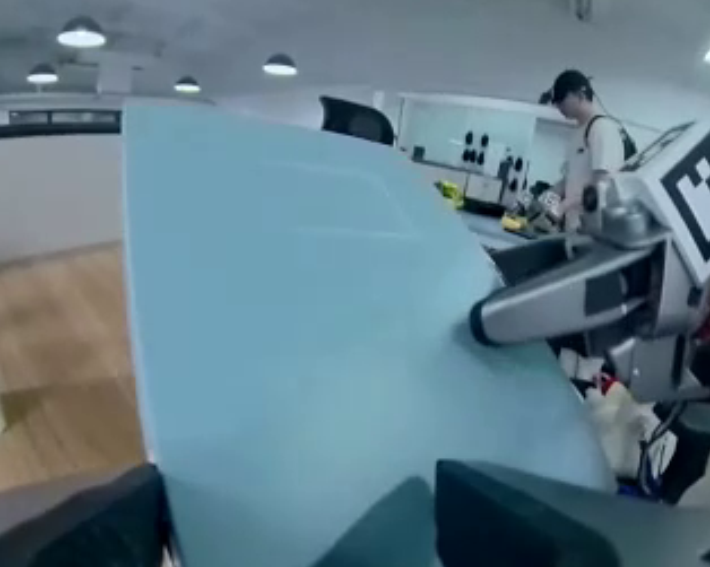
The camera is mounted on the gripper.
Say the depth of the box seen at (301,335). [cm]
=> 10cm
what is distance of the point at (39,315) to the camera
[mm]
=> 327mm
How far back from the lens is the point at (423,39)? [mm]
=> 4252mm
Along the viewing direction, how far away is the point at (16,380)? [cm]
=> 22cm
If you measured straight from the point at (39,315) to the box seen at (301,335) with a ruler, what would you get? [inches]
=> 18in
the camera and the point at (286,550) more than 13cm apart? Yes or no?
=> No
